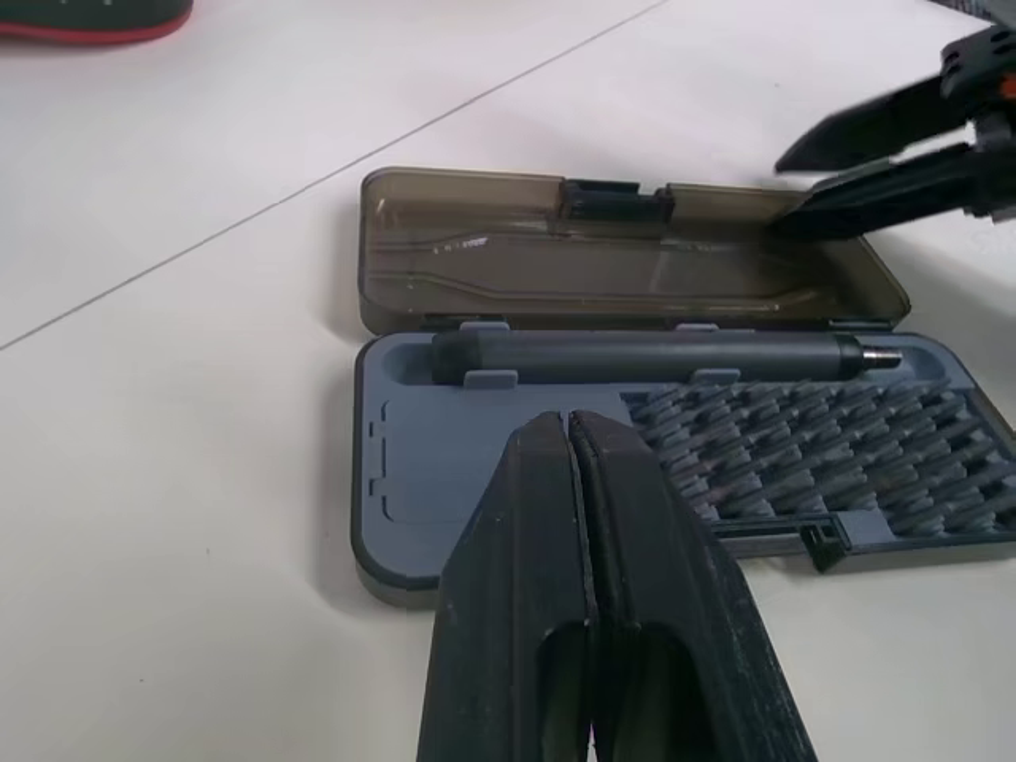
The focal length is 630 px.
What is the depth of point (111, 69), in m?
0.289
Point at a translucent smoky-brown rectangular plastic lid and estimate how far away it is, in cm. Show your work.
Location: (519, 250)
Endpoints: (360, 251), (868, 246)
Apparent size = √((868 − 360)² + (251 − 246)²) = 508 px
True size ≈ 20.3 cm
Distance = focal length × true size ÷ apparent size = 630 × 20.3 ÷ 508 = 25.2 cm
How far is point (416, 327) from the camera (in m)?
0.199
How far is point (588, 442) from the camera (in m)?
0.080
